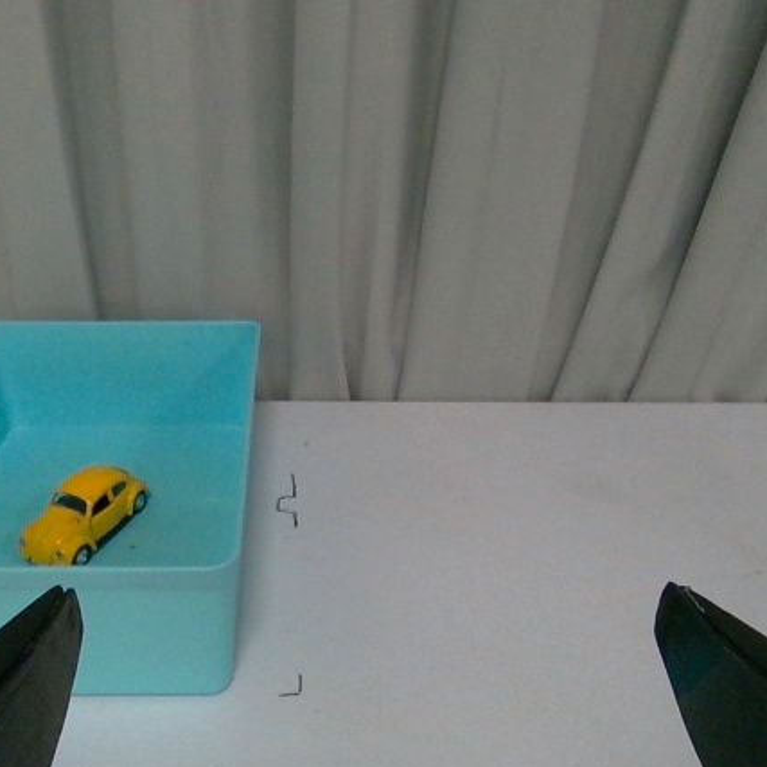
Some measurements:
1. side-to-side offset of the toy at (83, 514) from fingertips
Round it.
Left 14 cm
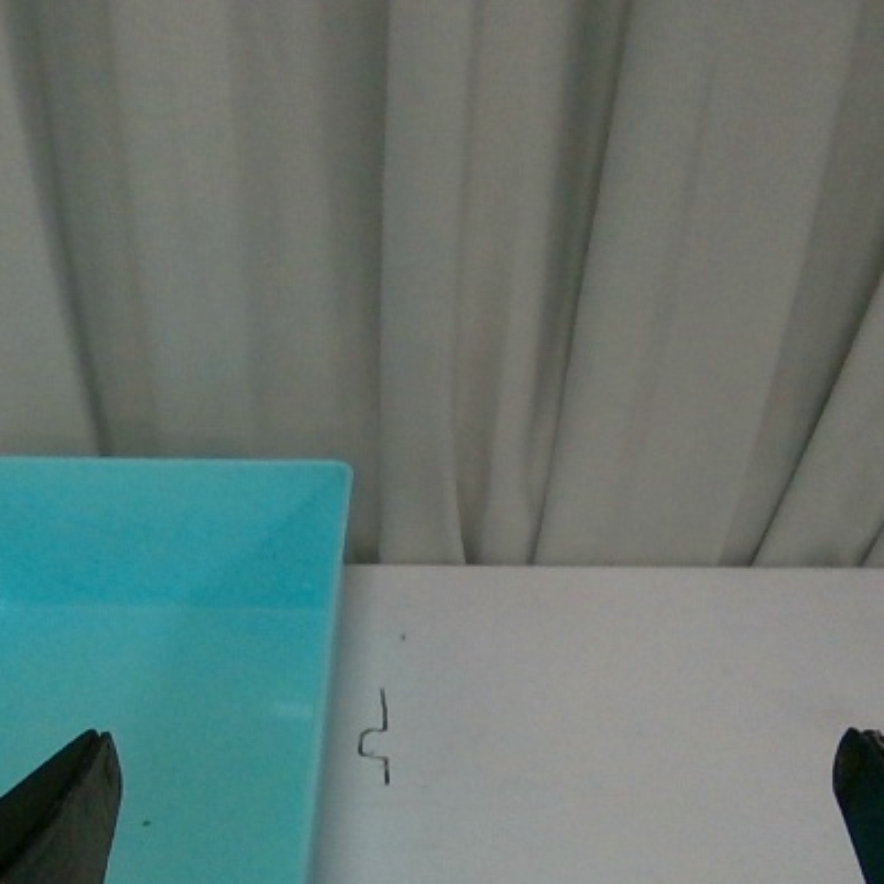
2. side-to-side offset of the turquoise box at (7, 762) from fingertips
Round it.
Left 20 cm
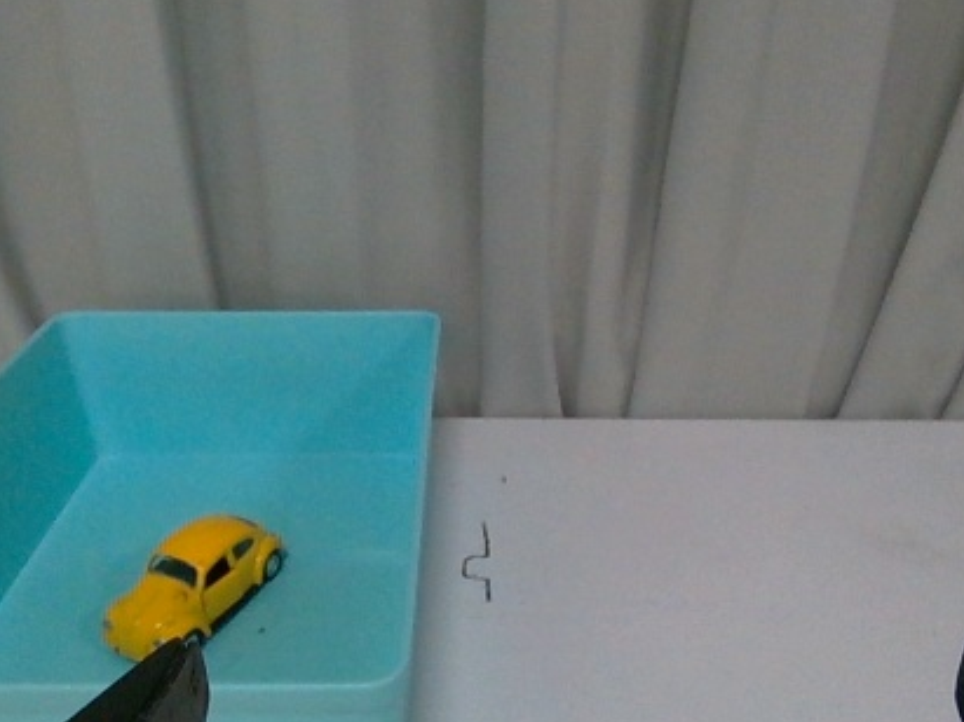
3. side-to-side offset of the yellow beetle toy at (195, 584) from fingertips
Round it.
Left 14 cm
